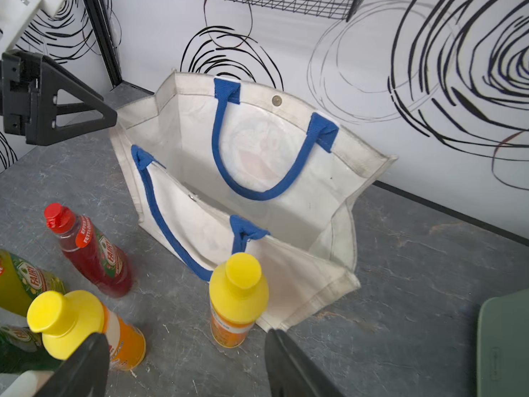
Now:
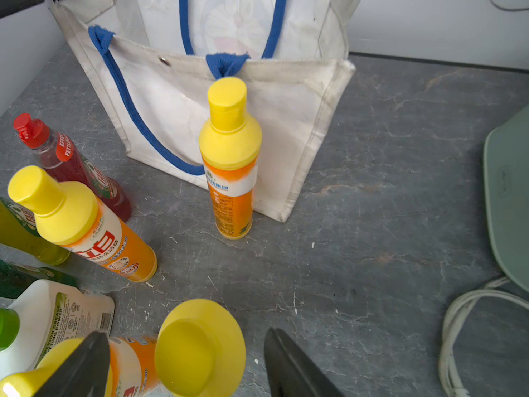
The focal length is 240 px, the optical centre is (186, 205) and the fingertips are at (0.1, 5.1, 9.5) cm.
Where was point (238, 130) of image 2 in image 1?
[248, 297]
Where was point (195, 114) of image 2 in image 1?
[210, 224]
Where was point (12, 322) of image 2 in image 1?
out of view
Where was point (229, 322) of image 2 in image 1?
out of view
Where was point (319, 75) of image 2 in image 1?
[328, 268]
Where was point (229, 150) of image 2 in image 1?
[237, 310]
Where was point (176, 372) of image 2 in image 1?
out of view
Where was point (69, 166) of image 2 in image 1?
[85, 251]
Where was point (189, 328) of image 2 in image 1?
out of view
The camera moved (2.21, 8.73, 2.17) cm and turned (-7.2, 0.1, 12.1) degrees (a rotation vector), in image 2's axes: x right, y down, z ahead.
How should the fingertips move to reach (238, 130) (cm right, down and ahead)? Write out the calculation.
Match in image 1: (248, 297)
Lens distortion: small, but non-square pixels can throw off triangulation
Estimated depth ≈ 18.3 cm
Right of the camera ≈ 4.0 cm
Down from the camera ≈ -5.3 cm
Offset = (right, down, depth) - fingertips = (4.0, -5.3, 18.3) - (0.1, 5.1, 9.5) = (3.9, -10.4, 8.8) cm
Between the fingers? no
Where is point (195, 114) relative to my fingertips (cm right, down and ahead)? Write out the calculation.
Match in image 1: (210, 224)
Lens distortion: small, but non-square pixels can throw off triangulation
Estimated depth ≈ 29.2 cm
Right of the camera ≈ 1.1 cm
Down from the camera ≈ -10.3 cm
Offset = (right, down, depth) - fingertips = (1.1, -10.3, 29.2) - (0.1, 5.1, 9.5) = (1.0, -15.4, 19.7) cm
Between the fingers? no
